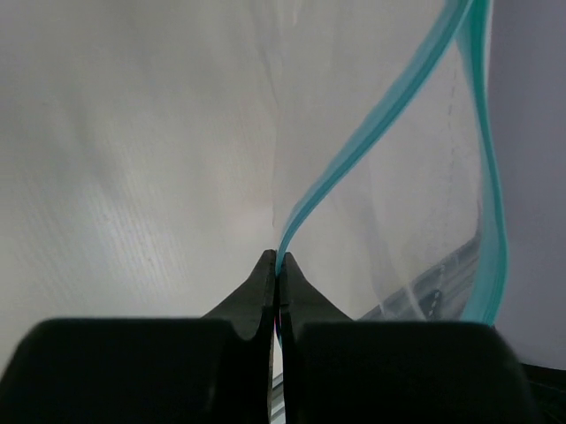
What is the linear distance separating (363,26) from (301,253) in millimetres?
260

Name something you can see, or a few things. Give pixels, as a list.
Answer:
- zipper (381, 119)

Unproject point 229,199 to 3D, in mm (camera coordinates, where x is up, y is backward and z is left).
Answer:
(15, -327, 52)

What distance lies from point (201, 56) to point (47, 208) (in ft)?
0.542

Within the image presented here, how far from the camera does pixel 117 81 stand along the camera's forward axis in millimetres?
251

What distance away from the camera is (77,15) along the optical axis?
0.749 feet

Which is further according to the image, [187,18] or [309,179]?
[309,179]

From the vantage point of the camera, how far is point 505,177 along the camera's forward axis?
2.164 ft

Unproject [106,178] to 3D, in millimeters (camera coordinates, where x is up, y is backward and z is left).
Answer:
(28, -262, 136)

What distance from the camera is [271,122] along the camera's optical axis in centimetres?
33.4

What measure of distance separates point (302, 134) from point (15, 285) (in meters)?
0.278

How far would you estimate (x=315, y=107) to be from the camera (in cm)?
36.4

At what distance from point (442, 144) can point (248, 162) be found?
1.078 ft

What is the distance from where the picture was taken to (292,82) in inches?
13.40

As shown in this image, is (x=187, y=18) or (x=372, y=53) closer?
(x=187, y=18)

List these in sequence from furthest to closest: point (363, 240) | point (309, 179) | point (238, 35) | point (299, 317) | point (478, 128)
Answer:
point (478, 128) > point (363, 240) > point (309, 179) > point (238, 35) > point (299, 317)

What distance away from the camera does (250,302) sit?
8.8cm

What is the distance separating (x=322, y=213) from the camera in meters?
0.405
